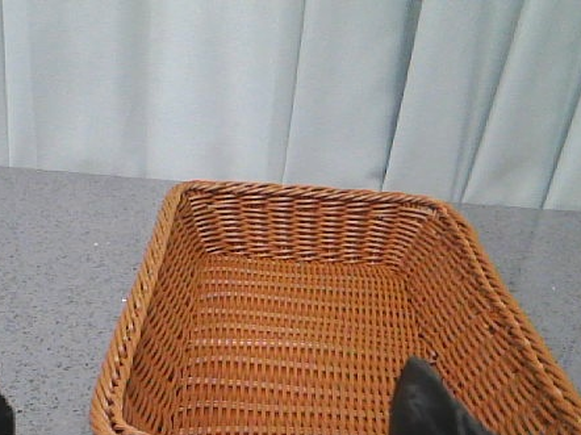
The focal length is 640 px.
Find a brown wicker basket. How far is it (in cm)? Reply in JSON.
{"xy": [281, 305], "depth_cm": 50.6}
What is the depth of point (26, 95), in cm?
70.9
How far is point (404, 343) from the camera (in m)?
0.47
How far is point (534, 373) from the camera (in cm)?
35.6
